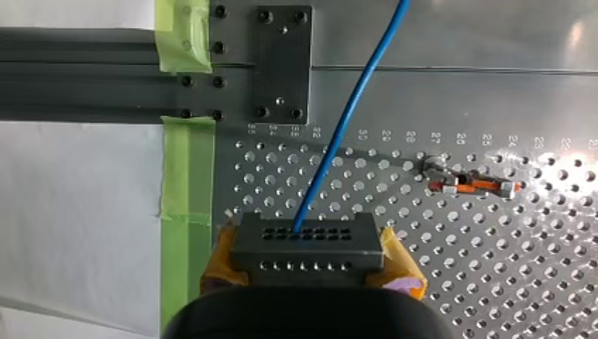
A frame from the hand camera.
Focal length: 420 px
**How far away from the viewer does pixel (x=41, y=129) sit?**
42.3 cm

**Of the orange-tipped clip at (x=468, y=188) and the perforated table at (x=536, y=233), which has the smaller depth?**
the orange-tipped clip

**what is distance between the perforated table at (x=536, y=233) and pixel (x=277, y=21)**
28.0 cm

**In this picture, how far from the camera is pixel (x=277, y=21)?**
36.6 cm

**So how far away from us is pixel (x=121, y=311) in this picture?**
42.4 cm

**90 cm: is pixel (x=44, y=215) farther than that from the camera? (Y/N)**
N

